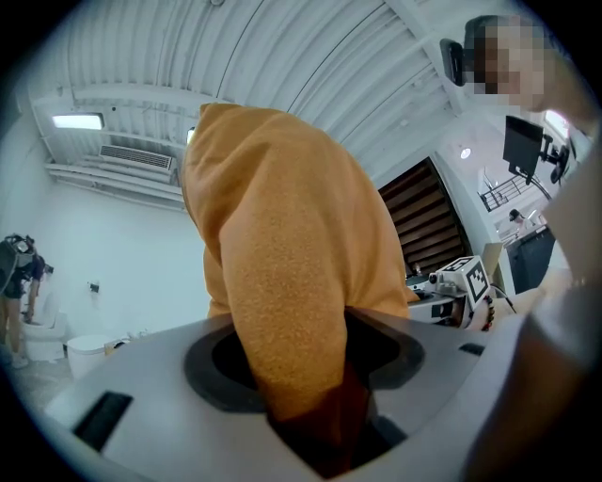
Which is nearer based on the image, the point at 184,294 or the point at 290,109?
the point at 290,109

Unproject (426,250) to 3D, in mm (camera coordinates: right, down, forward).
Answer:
(2488, 250, 2333)

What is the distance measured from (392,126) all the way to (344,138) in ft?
2.025

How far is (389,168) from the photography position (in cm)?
155.0

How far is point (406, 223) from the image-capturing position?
2242mm

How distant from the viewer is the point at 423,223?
6.717ft

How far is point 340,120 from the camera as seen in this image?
127.4 cm

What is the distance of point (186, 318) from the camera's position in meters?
1.364

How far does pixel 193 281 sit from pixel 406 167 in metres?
3.229

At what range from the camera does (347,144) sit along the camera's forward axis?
1534 millimetres

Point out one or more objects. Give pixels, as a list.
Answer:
- orange pillow (292, 273)

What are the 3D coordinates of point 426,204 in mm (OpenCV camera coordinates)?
(1946, -534, 1797)

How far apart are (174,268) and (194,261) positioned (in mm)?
297

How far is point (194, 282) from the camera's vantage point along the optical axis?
1611mm

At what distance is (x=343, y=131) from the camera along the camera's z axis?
54.41 inches

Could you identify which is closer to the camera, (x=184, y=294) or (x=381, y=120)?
(x=381, y=120)

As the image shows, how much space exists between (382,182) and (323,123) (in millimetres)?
1105
